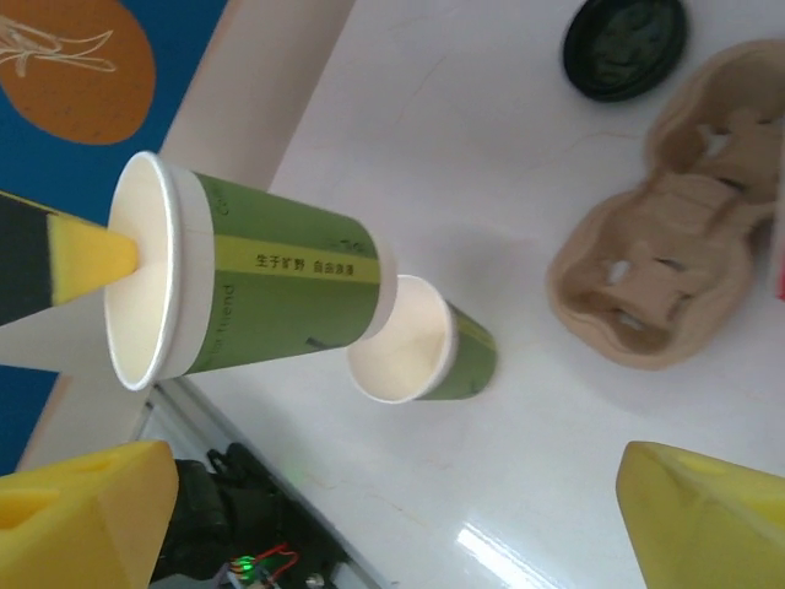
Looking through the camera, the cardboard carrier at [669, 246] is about 317 mm away.
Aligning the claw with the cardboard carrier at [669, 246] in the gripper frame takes 181 mm right and 42 mm down.
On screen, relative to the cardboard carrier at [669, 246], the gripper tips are lower.
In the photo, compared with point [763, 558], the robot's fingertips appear higher.
